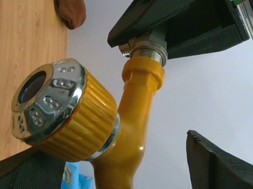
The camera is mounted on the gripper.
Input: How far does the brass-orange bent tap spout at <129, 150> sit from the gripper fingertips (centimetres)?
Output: 3.0 centimetres
